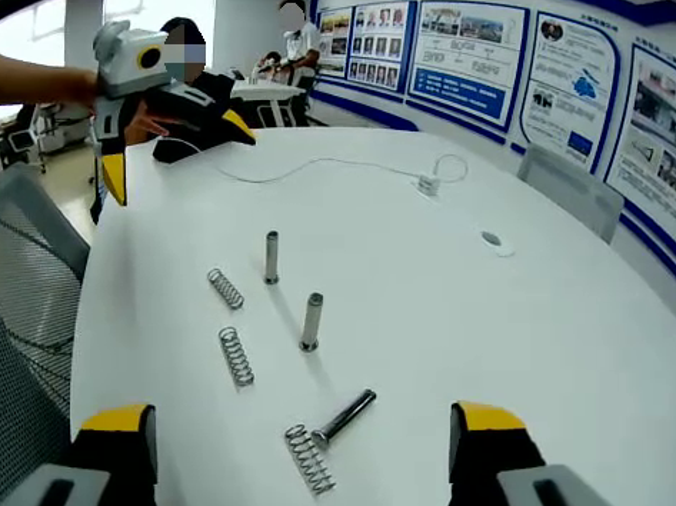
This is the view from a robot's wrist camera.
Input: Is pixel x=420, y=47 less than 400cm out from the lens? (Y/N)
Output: Y.
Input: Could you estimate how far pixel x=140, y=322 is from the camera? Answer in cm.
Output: It's about 23.4cm away.
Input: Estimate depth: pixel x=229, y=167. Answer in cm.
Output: The depth is 56.0cm.
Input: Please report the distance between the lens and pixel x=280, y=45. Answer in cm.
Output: It's 385.7cm away.
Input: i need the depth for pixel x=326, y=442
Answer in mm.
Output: 177mm.
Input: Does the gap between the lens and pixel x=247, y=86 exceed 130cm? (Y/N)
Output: Y.
